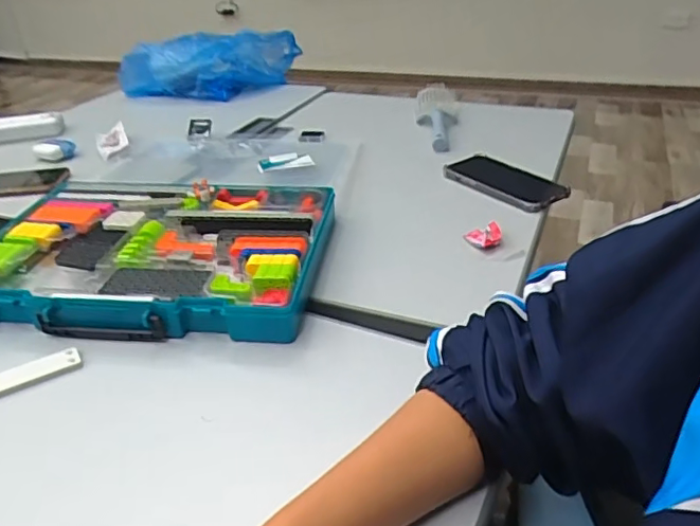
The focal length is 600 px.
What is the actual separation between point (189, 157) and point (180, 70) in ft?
1.221

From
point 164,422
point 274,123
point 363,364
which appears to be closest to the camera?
point 164,422

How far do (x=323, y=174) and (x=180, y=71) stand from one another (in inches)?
20.86

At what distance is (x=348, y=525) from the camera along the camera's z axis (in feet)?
1.085

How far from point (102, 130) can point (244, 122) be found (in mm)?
250

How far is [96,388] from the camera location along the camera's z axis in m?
0.496

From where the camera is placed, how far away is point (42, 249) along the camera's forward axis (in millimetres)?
646

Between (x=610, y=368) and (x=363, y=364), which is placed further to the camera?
(x=363, y=364)

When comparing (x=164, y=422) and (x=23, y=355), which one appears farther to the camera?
(x=23, y=355)

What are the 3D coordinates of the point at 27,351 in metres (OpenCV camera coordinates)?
(-0.292, 0.080, 0.541)

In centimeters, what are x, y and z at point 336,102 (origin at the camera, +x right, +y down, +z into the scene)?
(-2.6, -30.9, 115.1)

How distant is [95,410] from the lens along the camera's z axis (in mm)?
482

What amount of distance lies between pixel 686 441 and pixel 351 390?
12.09 inches

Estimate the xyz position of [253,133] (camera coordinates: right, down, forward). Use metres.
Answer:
(-0.159, -0.212, 0.986)

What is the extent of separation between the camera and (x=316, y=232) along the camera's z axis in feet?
2.121

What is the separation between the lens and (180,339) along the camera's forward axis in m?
0.547

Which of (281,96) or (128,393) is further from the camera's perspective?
(281,96)

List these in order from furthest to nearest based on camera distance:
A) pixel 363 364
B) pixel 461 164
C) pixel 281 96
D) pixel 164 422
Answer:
pixel 281 96 > pixel 461 164 > pixel 363 364 > pixel 164 422

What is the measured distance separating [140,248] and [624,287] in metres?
0.478

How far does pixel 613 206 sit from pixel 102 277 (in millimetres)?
1830

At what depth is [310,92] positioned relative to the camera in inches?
47.65

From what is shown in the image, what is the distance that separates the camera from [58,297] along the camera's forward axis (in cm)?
54.0

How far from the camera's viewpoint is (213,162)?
0.859 m
